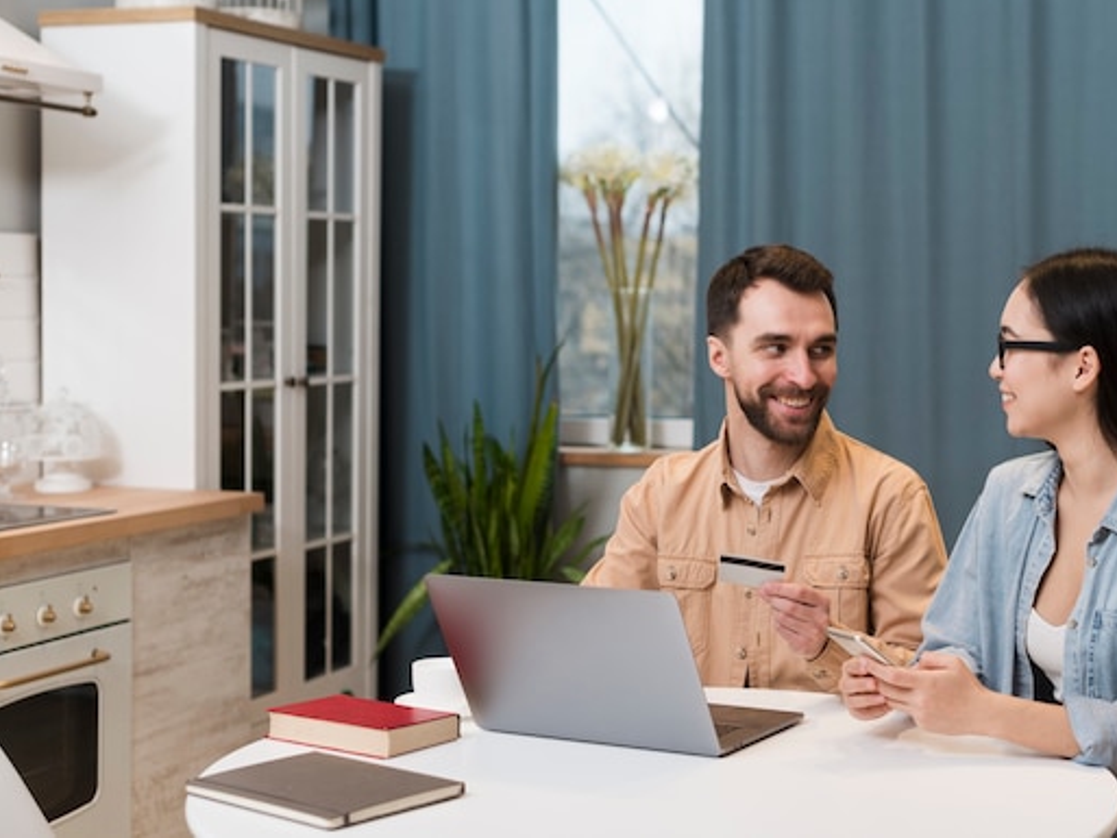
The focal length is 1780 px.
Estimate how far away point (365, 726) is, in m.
2.21
